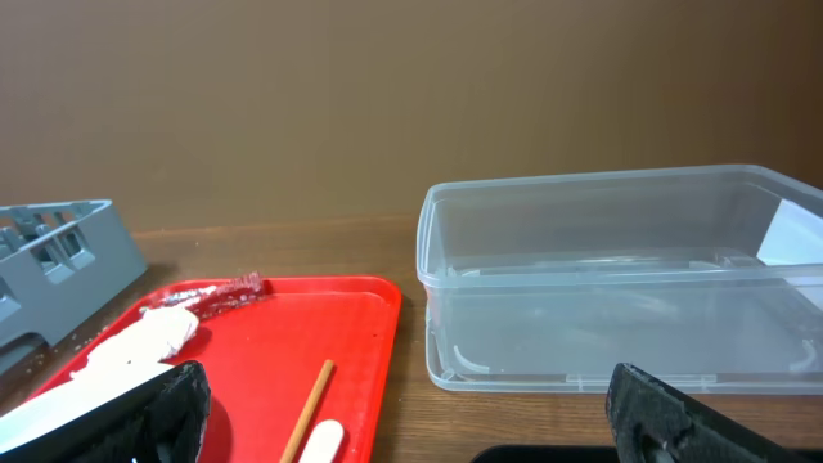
the wooden chopstick target offset from the gripper tips: left by 8 cm; down by 18 cm; forward by 14 cm
